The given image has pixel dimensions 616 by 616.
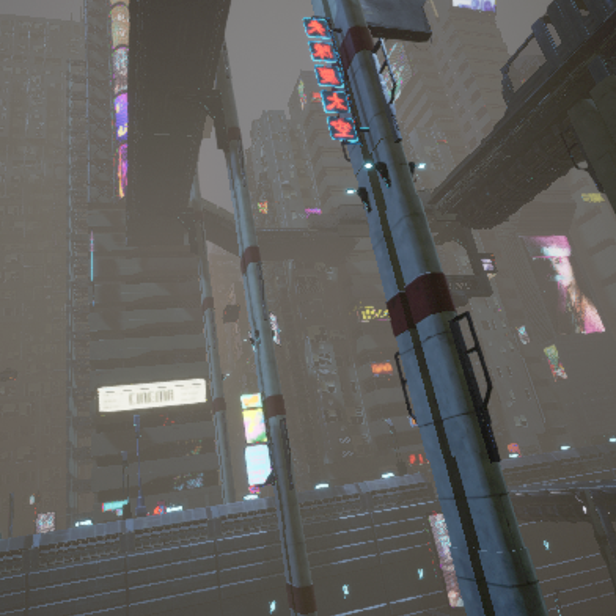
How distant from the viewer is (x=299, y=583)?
959 inches

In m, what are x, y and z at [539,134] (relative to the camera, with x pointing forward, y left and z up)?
(26.36, -11.59, 8.85)

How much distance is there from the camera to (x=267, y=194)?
62.7 m

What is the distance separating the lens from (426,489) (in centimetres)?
4264

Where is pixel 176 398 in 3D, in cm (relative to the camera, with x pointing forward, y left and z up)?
(4873, 1302, -880)

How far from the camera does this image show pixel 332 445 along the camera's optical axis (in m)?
52.3

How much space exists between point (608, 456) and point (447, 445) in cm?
4441

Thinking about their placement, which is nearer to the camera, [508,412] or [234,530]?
[234,530]

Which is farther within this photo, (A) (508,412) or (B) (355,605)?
(A) (508,412)

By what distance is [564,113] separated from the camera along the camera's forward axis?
25040 mm

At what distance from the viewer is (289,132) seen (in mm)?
67620

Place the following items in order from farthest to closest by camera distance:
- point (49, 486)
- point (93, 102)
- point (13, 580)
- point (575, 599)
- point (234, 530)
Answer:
point (49, 486) → point (93, 102) → point (575, 599) → point (234, 530) → point (13, 580)

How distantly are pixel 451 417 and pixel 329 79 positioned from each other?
10.8m

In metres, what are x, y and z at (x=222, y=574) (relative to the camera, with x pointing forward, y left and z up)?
(34.71, 5.98, -18.09)

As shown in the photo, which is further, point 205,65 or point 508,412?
point 508,412

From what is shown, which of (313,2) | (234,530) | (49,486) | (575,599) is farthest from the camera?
(49,486)

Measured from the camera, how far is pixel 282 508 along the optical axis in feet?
87.0

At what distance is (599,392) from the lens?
66.2m

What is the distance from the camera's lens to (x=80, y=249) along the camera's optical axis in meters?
58.1

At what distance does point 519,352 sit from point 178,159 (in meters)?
48.6

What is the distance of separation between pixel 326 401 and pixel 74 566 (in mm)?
28440

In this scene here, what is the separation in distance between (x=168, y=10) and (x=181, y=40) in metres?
2.20

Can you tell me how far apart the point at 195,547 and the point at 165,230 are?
3063cm
